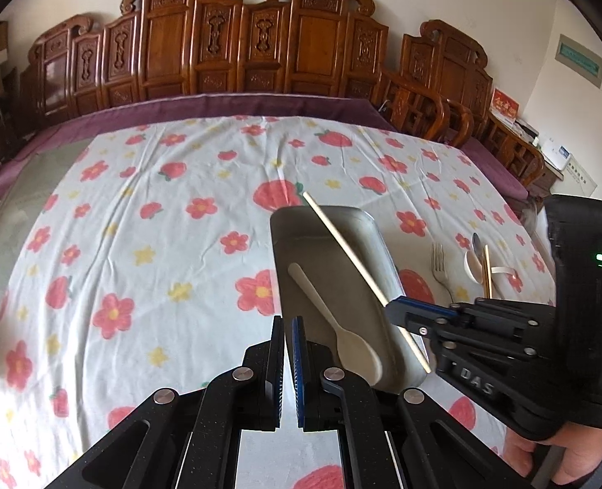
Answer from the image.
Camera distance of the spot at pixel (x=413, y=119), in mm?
Depth: 862 millimetres.
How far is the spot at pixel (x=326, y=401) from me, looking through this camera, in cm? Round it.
Its depth is about 7 centimetres.
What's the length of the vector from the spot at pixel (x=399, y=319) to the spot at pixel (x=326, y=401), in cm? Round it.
It's about 12 centimetres.
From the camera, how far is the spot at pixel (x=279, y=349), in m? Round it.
Depth: 0.09 metres.
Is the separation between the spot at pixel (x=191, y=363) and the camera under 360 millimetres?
Yes.
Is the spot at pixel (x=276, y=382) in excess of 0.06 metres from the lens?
Yes.
